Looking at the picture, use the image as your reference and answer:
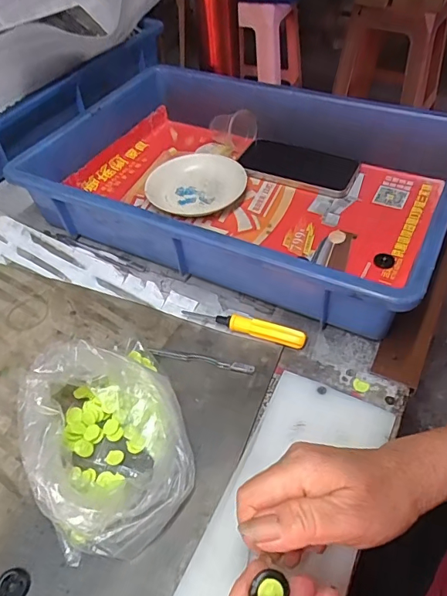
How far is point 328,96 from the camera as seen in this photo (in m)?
0.513

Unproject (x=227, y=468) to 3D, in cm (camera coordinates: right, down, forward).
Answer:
(0.3, 12.6, 33.1)

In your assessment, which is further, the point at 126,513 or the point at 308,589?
the point at 126,513

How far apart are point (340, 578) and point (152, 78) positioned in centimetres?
59.9

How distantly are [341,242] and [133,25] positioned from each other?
48.7cm

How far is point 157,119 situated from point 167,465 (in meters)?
0.494

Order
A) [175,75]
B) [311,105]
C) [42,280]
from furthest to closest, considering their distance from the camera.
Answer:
[175,75]
[311,105]
[42,280]

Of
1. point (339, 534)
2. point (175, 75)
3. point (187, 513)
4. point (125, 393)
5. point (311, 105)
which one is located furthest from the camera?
point (175, 75)

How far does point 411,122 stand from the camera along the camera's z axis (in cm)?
49.1

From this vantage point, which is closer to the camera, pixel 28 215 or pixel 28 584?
pixel 28 584

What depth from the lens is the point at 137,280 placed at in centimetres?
46.4

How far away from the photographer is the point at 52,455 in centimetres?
31.2

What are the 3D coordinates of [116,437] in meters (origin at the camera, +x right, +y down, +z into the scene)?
(-0.082, 0.108, 0.349)

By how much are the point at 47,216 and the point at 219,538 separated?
39.4 cm

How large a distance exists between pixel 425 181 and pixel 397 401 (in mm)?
290

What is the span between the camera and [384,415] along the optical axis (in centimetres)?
33.8

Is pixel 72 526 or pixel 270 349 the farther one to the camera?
pixel 270 349

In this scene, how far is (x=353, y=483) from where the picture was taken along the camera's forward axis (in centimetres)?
22.8

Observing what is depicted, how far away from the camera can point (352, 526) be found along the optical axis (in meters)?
0.220

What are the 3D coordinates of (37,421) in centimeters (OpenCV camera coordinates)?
(-12.8, 8.5, 31.3)

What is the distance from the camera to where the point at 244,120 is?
582mm

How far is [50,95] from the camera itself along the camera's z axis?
1.934 ft

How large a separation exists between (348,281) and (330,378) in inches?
3.41
